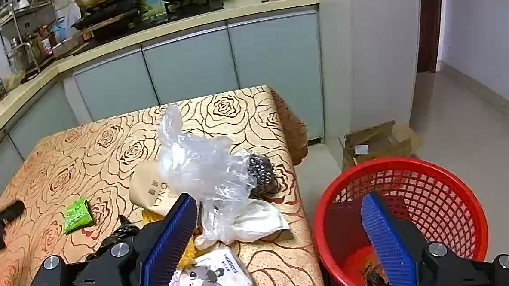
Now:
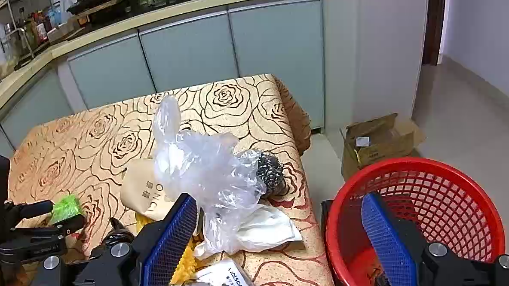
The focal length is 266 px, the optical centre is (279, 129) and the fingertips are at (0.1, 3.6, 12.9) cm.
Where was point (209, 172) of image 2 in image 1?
[207, 167]
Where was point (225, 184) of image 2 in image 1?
[221, 179]
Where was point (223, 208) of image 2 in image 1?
[219, 201]
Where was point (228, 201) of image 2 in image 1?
[223, 194]
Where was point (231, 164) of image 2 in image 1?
[226, 162]
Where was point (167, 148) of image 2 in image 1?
[170, 149]
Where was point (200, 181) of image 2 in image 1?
[199, 176]
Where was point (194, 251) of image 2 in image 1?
[194, 242]
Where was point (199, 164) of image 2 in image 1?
[198, 160]
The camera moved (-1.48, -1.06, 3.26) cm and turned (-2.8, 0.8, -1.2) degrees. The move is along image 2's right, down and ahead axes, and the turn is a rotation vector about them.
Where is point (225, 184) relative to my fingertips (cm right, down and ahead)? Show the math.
In image 1: (221, 179)
Lens distortion: small
Corrected for the turn = (221, 179) rotated by (2.8, -0.8, 1.2) degrees = (217, 165)
Shift in y = 165 - 184 = -19 px
Pixels from centre = 165 - 129 = 36 px
Depth = (focal length * move down - pixels from centre * move ahead) / shift = (266 * (-1.06) - 36 * 3.26) / (-19) = (-281.96 - 117.36) / (-19) = -399.32 / (-19) = 21.0 cm
Right of the camera = (x - centre x) * depth / focal length = (225 - 279) * 21.0 / 266 = -4.3 cm
Down from the camera = (y - centre y) * depth / focal length = (184 - 129) * 21.0 / 266 = 4.3 cm
Offset = (right, down, depth) - fingertips = (-4.3, 4.3, 21.0) - (0.1, 3.6, 12.9) = (-4.4, 0.7, 8.1) cm
Would the fingertips close on that exact spot? no
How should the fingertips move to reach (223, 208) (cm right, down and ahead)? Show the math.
In image 1: (219, 201)
Lens distortion: small
Corrected for the turn = (219, 201) rotated by (2.8, -0.8, 1.2) degrees = (214, 186)
Shift in y = 186 - 208 = -22 px
Pixels from centre = 186 - 129 = 57 px
Depth = (focal length * move down - pixels from centre * move ahead) / shift = (266 * (-1.06) - 57 * 3.26) / (-22) = (-281.96 - 185.82) / (-22) = -467.78 / (-22) = 21.3 cm
Right of the camera ~ -4.7 cm
Down from the camera ~ 6.7 cm
Offset = (right, down, depth) - fingertips = (-4.7, 6.7, 21.3) - (0.1, 3.6, 12.9) = (-4.8, 3.1, 8.4) cm
Would the fingertips close on that exact spot? no
